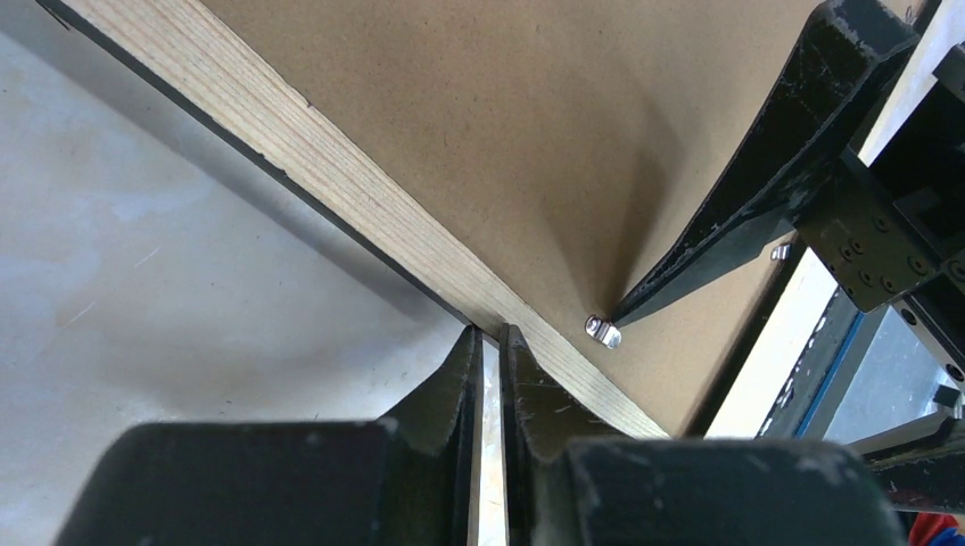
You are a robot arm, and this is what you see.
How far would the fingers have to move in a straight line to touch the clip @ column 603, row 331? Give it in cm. 6.3 cm
